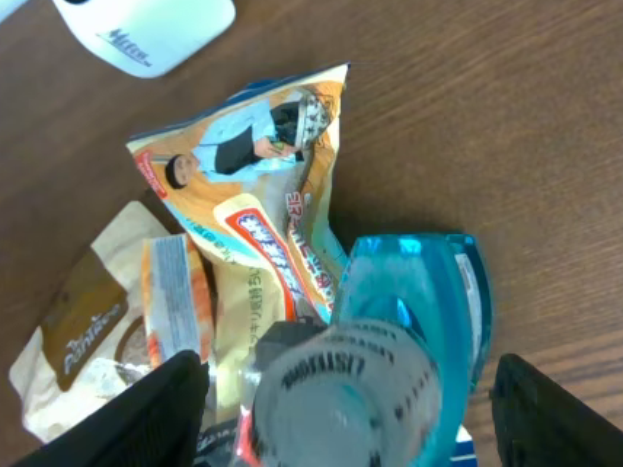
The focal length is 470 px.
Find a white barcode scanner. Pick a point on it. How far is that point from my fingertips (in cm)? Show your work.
Where the fingertips would meet: at (345, 377), depth ≈ 9.5 cm
White barcode scanner: at (144, 6), depth ≈ 27.6 cm
Forward = object depth - fingertip depth = 27.6 - 9.5 = 18.1 cm
Right of the fingertips ≈ -11.8 cm
Down from the fingertips ≈ -15.1 cm
Straight-line distance = √(forward² + right² + down²) = √(18.1² + (-11.8)² + (-15.1)²) = 26.4 cm
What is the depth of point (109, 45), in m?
0.29
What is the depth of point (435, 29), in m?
0.26
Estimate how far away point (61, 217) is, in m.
0.36
